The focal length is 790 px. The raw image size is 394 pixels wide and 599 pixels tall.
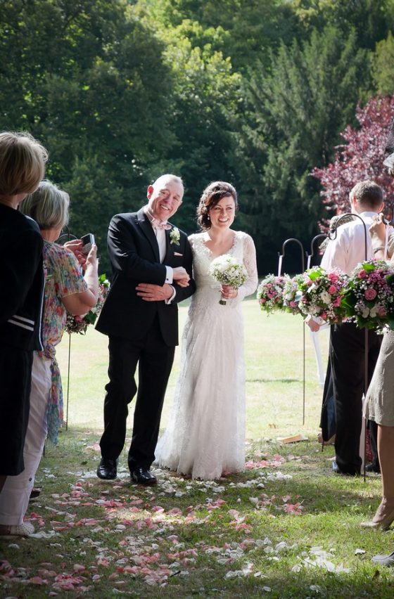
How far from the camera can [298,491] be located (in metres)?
6.09

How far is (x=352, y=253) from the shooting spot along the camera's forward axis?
21.8 ft

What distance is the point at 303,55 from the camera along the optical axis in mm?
39875

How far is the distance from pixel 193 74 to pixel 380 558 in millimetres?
40438

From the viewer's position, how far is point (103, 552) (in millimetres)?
4602

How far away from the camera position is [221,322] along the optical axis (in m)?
6.74

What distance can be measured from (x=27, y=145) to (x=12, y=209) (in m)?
0.33

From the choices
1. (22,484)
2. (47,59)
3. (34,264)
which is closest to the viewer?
(34,264)

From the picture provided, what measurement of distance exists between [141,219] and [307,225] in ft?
107

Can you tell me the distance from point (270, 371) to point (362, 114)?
69.5ft

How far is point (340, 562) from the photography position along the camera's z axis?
14.4 ft

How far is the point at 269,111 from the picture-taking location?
4000cm

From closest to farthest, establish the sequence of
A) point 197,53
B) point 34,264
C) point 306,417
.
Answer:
point 34,264 < point 306,417 < point 197,53

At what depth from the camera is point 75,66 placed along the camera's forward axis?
1448 inches

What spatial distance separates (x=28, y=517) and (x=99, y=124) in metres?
34.3

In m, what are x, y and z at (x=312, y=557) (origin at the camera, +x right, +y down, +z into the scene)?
(0.65, 1.46, 4.48)

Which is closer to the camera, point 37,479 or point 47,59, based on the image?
point 37,479

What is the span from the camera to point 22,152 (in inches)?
155

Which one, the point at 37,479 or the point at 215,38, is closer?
the point at 37,479

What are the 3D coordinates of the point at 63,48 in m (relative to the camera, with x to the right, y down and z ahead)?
(-6.08, -11.47, 36.16)

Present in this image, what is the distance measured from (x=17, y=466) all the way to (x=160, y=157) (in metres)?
36.8

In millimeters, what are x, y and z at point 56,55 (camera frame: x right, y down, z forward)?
(-6373, -11069, 36000)

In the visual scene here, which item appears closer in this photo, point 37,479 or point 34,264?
point 34,264
